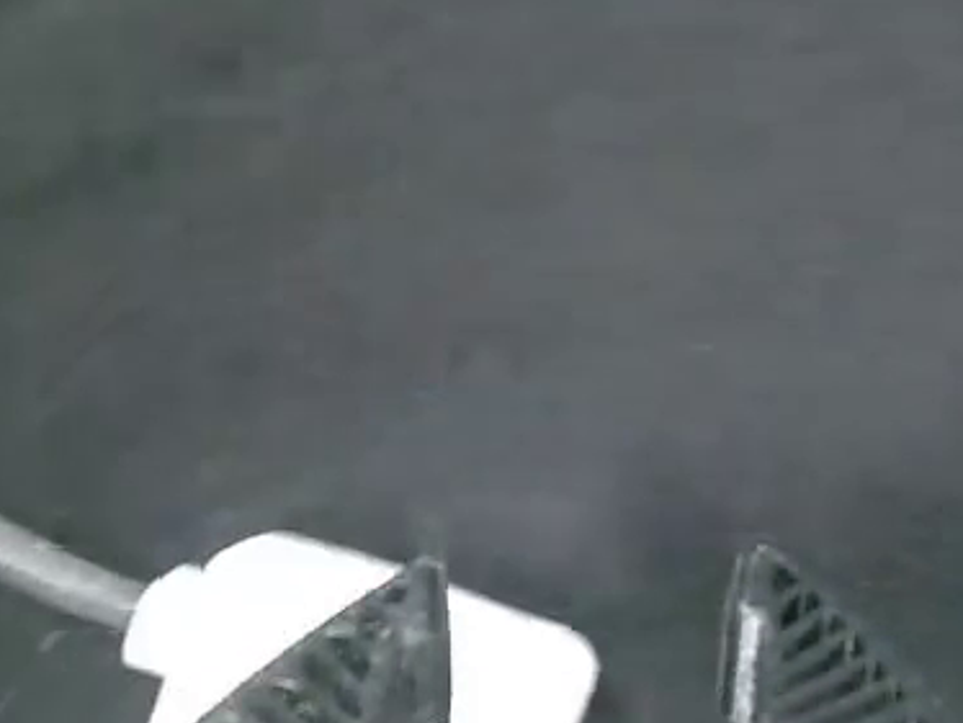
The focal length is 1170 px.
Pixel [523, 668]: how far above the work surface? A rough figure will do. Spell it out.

fifteen millimetres

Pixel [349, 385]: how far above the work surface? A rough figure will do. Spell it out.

zero millimetres

